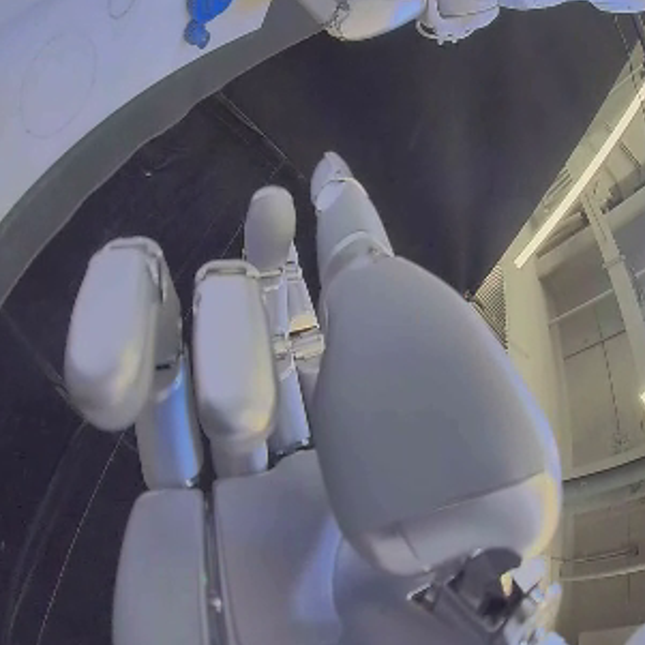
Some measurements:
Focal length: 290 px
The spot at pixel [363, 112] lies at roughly 89.9 centimetres from the camera.
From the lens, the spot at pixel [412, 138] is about 91.8 centimetres away.
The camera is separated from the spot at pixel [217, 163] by 91.8 centimetres.
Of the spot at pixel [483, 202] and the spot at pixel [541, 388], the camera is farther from the spot at pixel [541, 388].
